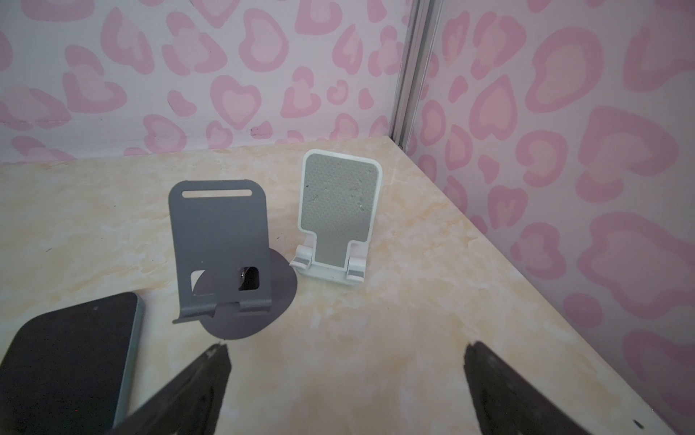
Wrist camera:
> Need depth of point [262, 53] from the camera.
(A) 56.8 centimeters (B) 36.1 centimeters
B
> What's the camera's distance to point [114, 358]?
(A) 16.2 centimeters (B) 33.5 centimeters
A
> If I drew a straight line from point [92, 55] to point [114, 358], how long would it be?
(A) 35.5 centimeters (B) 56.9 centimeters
A
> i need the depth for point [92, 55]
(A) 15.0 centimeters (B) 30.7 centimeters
B
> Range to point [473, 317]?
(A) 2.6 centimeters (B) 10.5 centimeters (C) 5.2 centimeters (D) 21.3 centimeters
D
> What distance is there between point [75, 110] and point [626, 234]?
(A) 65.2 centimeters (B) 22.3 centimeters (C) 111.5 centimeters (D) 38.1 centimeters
A
